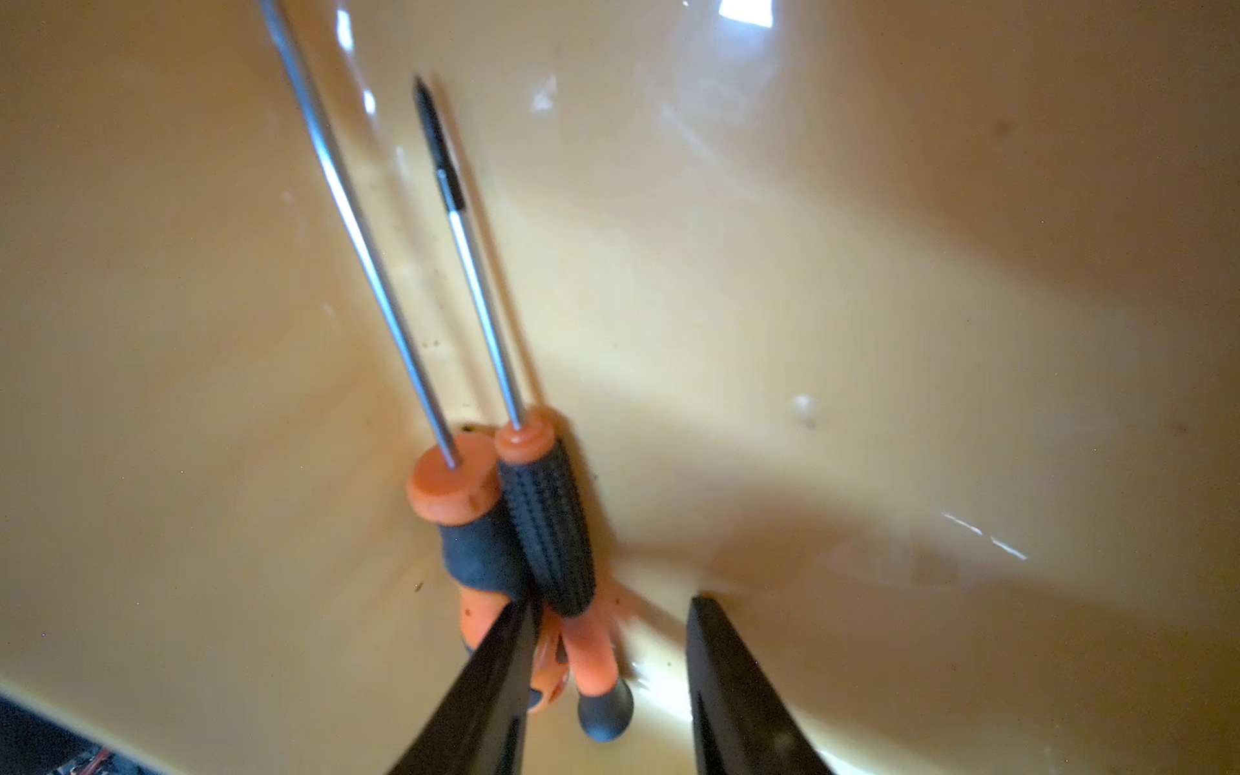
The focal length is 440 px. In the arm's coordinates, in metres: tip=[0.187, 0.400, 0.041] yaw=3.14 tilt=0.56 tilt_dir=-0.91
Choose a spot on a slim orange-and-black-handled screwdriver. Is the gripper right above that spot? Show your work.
Slim orange-and-black-handled screwdriver: pixel (547, 524)
Going straight down, the gripper lands at: (625, 607)
Offset right in the picture: about -0.011 m
Offset up in the picture: about 0.024 m
Picture right, in the arm's axes = (cos(yaw), sin(yaw)) = (cos(3.14), sin(3.14)) = (-1.000, 0.002)
Picture up, in the arm's axes = (-sin(yaw), cos(yaw)) = (-0.002, -1.000)
Move = offset right * picture right + offset up * picture up = -0.011 * (-1.000, 0.002) + 0.024 * (-0.002, -1.000) = (0.011, -0.024) m
Goal = tip + move = (0.187, 0.400) + (0.011, -0.024) = (0.198, 0.376) m
Distance to move = sqrt(0.011^2 + (-0.024)^2) = 0.026 m
Lined up (within 0.02 m)? 0.026 >= 0.02, so no
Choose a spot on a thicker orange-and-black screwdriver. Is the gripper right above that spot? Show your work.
Thicker orange-and-black screwdriver: pixel (463, 495)
Going straight down, the gripper lands at: (625, 607)
Offset right in the picture: about -0.026 m
Offset up in the picture: about 0.029 m
Picture right, in the arm's axes = (cos(yaw), sin(yaw)) = (cos(3.14), sin(3.14)) = (-1.000, 0.002)
Picture up, in the arm's axes = (-sin(yaw), cos(yaw)) = (-0.002, -1.000)
Move = offset right * picture right + offset up * picture up = -0.026 * (-1.000, 0.002) + 0.029 * (-0.002, -1.000) = (0.026, -0.029) m
Goal = tip + move = (0.187, 0.400) + (0.026, -0.029) = (0.213, 0.371) m
Distance to move = sqrt(0.026^2 + (-0.029)^2) = 0.039 m
Lined up (within 0.02 m)? 0.039 >= 0.02, so no
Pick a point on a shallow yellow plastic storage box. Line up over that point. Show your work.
Shallow yellow plastic storage box: pixel (873, 269)
Going straight down, the gripper lands at: (625, 607)
Offset right in the picture: about 0.044 m
Offset up in the picture: about 0.066 m
Picture right, in the arm's axes = (cos(yaw), sin(yaw)) = (cos(3.14), sin(3.14)) = (-1.000, 0.002)
Picture up, in the arm's axes = (-sin(yaw), cos(yaw)) = (-0.002, -1.000)
Move = offset right * picture right + offset up * picture up = 0.044 * (-1.000, 0.002) + 0.066 * (-0.002, -1.000) = (-0.044, -0.066) m
Goal = tip + move = (0.187, 0.400) + (-0.044, -0.066) = (0.143, 0.334) m
Distance to move = sqrt((-0.044)^2 + (-0.066)^2) = 0.079 m
Lined up before moving (within 0.02 m)? 0.079 >= 0.02, so no
